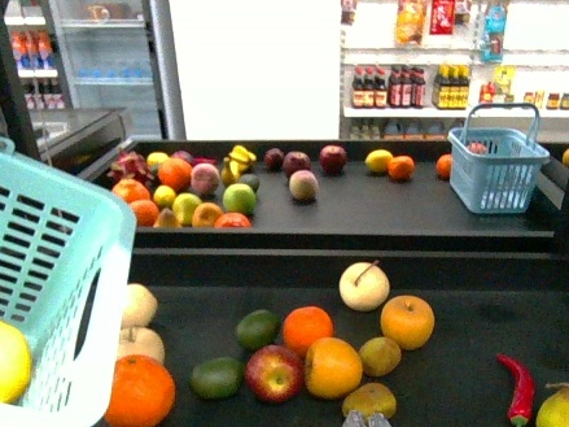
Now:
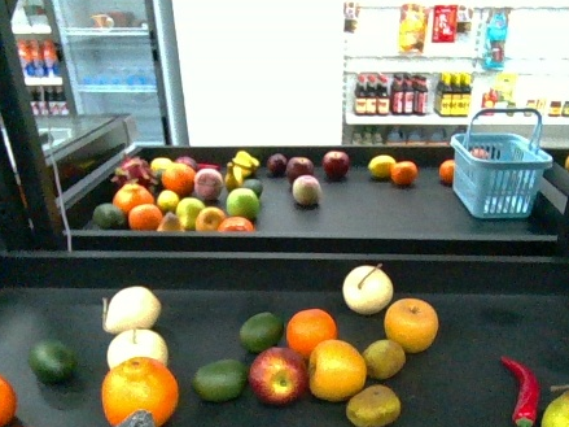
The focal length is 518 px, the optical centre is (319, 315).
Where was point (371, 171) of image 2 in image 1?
[368, 166]
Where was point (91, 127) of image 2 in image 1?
[87, 121]
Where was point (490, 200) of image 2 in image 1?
[487, 195]
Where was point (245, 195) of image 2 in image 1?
[241, 190]
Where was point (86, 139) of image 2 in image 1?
[82, 133]
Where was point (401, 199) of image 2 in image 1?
[398, 193]
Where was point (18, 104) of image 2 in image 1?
[12, 99]
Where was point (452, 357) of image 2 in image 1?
[448, 354]
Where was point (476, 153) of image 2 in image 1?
[473, 148]
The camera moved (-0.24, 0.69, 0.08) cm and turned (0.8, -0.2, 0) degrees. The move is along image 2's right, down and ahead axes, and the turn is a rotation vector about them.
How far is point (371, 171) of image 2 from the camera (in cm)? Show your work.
In image 1: (368, 166)
Lens distortion: small
Corrected for the turn = (368, 166) rotated by (-0.8, 0.2, 0) degrees = (370, 174)
Shift in y = 174 − 171 = 3 px, too small to triangulate
Depth ≈ 170.8 cm
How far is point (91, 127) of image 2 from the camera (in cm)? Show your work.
In image 1: (87, 121)
Lens distortion: small
Corrected for the turn = (87, 121) rotated by (-0.8, 0.2, 0) degrees = (90, 129)
Shift in y = 129 − 127 = 2 px, too small to triangulate
Depth ≈ 157.8 cm
